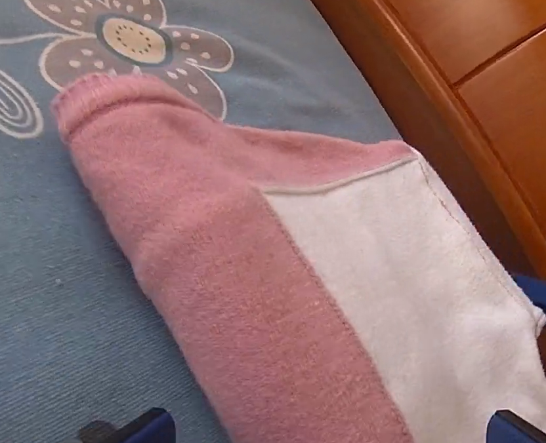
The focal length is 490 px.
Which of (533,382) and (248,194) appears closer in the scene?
(248,194)

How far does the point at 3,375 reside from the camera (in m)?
0.141

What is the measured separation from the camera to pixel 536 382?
0.871ft

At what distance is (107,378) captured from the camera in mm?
166

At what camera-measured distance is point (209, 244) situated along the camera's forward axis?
17.6 cm

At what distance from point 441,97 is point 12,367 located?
47.8 centimetres

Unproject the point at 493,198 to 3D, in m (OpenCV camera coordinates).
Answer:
(0.231, -0.029, 0.486)

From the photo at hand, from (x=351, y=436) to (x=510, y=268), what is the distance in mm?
394

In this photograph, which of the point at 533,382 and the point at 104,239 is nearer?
the point at 104,239

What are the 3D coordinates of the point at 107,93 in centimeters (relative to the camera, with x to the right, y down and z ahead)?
(-6.9, -5.4, 19.1)

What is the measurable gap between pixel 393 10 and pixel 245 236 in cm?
45.6

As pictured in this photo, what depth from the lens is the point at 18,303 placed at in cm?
15.8

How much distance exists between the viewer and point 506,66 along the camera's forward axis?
0.476 meters

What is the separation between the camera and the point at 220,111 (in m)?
0.303

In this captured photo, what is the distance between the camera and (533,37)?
45.8cm

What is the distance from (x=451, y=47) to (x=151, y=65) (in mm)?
364

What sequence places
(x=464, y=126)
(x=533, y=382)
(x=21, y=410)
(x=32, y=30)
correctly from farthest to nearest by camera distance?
(x=464, y=126), (x=533, y=382), (x=32, y=30), (x=21, y=410)

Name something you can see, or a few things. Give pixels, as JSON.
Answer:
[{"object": "folded pink-and-white knitted garment", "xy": [338, 308]}]
